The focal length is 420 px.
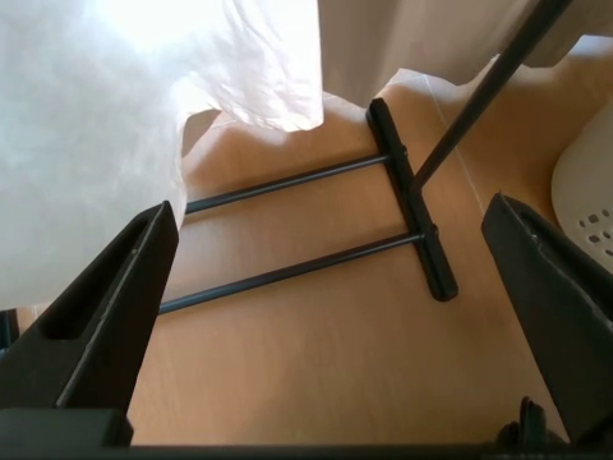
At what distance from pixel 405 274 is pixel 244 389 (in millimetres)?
341

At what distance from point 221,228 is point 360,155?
0.993 feet

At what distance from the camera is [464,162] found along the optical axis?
81.8cm

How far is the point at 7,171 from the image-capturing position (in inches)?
7.46

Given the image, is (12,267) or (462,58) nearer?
(12,267)

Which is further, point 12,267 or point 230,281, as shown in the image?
point 230,281

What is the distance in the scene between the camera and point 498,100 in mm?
868

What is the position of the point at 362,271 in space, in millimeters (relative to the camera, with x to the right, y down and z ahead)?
(100, 75, 746)

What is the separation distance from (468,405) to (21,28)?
2.451ft

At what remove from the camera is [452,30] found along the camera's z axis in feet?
2.33

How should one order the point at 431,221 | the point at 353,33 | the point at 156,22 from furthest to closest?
1. the point at 431,221
2. the point at 353,33
3. the point at 156,22

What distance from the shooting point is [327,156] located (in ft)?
2.68

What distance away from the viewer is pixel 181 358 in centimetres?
70.0

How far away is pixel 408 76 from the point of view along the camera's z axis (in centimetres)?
87.2

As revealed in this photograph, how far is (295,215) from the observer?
0.78 m

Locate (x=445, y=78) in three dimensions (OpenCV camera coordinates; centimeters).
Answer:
(27.6, -30.0, 82.7)

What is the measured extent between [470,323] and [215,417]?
0.46 metres

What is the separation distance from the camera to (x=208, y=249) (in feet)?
2.47

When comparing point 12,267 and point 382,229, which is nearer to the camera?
point 12,267

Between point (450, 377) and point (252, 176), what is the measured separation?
50.1 cm

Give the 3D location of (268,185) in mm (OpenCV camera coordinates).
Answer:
(-69, -82, 780)

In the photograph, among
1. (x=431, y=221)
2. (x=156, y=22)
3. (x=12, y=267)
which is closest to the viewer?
(x=12, y=267)

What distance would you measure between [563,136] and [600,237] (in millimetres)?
267
